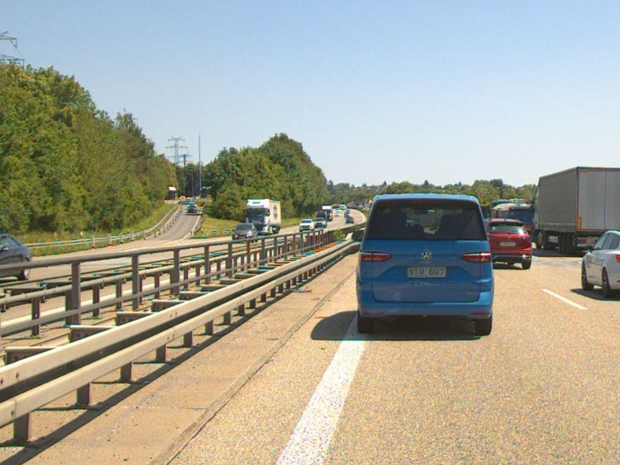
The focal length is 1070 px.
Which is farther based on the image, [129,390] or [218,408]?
[129,390]

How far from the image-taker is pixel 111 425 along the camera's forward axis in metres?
8.00

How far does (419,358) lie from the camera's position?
40.1ft

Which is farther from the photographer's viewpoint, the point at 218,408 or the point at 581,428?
the point at 218,408

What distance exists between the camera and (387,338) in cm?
1432

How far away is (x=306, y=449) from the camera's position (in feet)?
24.4

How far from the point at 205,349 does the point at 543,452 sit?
5912 mm

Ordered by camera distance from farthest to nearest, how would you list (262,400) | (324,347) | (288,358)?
(324,347), (288,358), (262,400)

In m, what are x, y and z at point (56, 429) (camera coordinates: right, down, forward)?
(-1.79, 1.34, 7.91)

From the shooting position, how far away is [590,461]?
22.5ft

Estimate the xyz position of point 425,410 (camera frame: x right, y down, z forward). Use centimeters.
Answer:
(96, 142, 893)

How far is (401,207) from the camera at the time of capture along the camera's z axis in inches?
549

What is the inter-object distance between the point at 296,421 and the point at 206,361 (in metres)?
3.11

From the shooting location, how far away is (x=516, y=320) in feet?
54.9

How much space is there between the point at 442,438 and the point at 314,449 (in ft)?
3.20

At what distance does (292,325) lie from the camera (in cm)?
1545

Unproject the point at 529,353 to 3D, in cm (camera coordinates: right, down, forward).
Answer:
(263, 138, 1274)

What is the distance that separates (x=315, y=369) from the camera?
11435 millimetres

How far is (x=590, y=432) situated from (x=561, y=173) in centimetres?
4651

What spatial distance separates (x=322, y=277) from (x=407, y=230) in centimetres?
1470

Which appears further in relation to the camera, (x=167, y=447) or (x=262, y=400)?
(x=262, y=400)

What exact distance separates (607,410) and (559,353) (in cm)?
392

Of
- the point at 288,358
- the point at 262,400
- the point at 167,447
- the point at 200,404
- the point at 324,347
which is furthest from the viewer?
the point at 324,347
